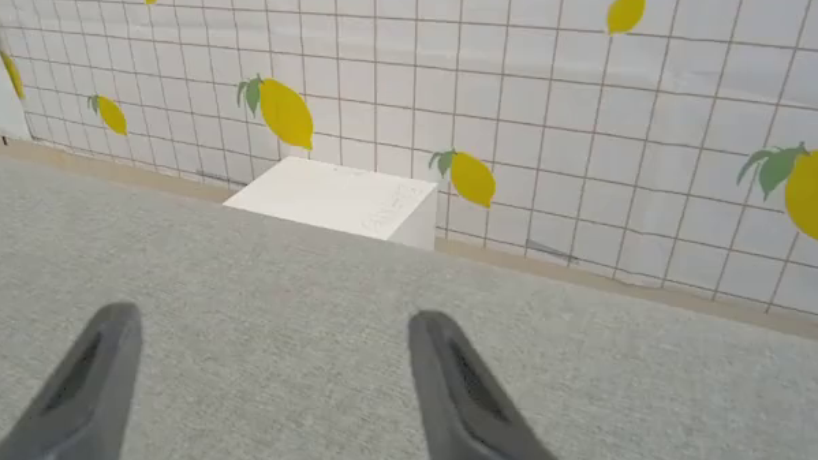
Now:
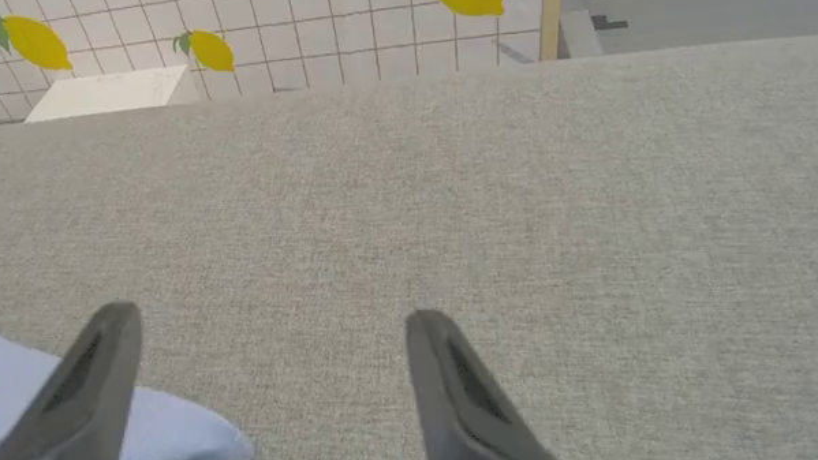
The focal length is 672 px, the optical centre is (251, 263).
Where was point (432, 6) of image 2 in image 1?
[772, 213]
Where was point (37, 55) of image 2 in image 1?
[280, 125]
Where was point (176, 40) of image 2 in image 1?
[436, 155]
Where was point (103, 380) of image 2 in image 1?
on the gripper
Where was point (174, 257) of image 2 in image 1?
out of view
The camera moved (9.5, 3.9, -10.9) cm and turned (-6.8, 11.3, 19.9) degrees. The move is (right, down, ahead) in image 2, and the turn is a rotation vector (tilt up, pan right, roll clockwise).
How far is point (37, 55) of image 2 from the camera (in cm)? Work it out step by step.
Match in image 1: (280, 125)
Lens distortion: small
With the camera's turn undone = (280, 125) rotated by (6.8, -11.3, -19.9) degrees = (82, 59)
Shift in x = 82 - 37 = 45 px
Pixels from centre = 82 - 251 = -169 px
Depth = (focal length × move right - pixels from centre × move ahead) / shift = (672 × 9.5 - (-169) × (-10.9)) / 45 = (6384 - 1842.1) / 45 = 4541.9 / 45 = 100.9 cm
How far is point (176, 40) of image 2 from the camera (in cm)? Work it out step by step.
Match in image 1: (436, 155)
Lens distortion: small
With the camera's turn undone = (436, 155) rotated by (6.8, -11.3, -19.9) degrees = (244, 42)
Shift in x = 244 - 176 = 68 px
Pixels from centre = 244 - 251 = -7 px
Depth = (focal length × move right - pixels from centre × move ahead) / shift = (672 × 9.5 - (-7) × (-10.9)) / 68 = (6384 - 76.3) / 68 = 6307.7 / 68 = 92.8 cm
